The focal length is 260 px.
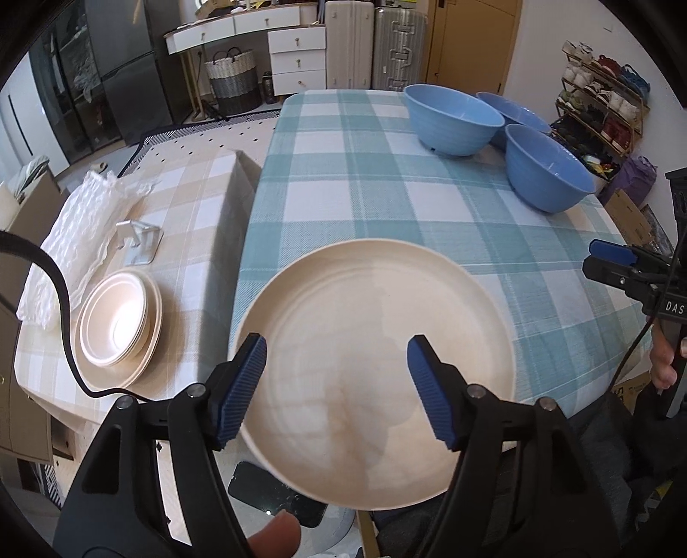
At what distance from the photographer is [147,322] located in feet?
1.033

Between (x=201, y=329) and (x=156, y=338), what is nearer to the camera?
(x=156, y=338)

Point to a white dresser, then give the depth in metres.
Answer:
(296, 56), 1.512 metres

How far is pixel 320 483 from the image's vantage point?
0.154 m

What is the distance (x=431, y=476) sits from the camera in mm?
159

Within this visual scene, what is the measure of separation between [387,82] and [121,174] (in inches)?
89.46

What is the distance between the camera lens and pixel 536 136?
37.7 centimetres

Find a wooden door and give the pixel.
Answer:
[472, 43]

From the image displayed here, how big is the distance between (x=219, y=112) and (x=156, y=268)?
6.811ft

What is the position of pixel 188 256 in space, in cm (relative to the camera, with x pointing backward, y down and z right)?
(-44.7, -2.7, -28.3)

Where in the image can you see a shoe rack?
[601,98]

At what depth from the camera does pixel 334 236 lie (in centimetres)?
33.1

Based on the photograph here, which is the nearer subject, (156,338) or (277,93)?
(156,338)

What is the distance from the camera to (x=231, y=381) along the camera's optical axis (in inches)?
3.06

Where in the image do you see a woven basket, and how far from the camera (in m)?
(234, 80), 1.580 m

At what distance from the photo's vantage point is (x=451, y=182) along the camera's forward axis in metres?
0.408

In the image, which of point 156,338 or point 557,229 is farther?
point 557,229

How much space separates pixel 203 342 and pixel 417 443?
335mm

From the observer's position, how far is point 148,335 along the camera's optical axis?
12.55 inches

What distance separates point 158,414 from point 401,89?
2.389 metres

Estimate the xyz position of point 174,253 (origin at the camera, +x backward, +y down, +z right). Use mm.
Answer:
(-452, -34, -321)
